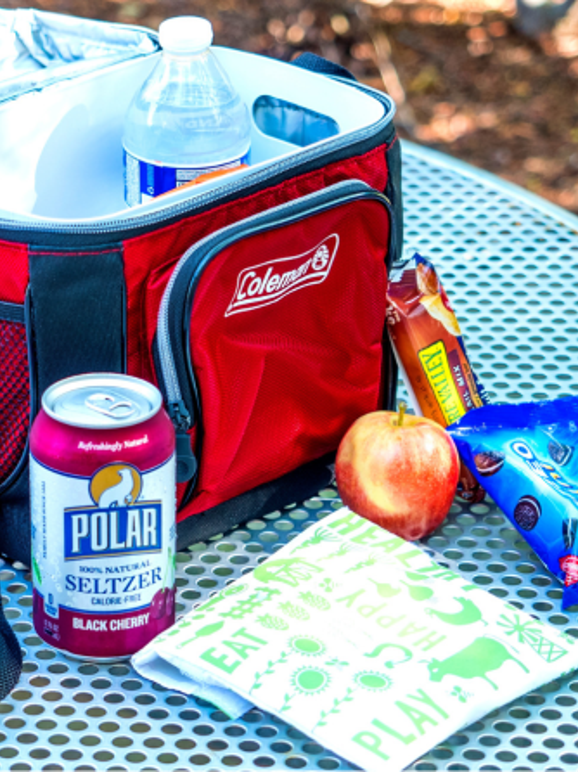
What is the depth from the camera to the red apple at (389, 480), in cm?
149.1
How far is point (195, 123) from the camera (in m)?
1.57
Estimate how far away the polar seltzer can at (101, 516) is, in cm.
138.9
